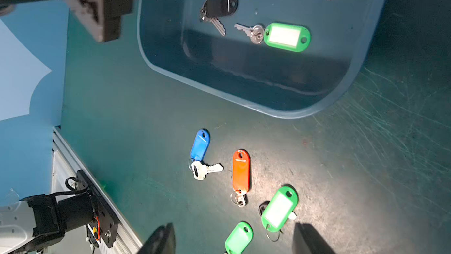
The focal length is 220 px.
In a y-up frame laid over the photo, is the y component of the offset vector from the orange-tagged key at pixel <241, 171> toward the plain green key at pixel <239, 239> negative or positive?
Negative
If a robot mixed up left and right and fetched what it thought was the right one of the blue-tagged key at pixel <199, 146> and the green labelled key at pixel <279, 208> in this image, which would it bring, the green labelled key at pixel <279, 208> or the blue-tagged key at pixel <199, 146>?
The blue-tagged key
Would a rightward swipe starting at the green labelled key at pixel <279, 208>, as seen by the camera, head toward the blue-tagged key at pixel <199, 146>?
No
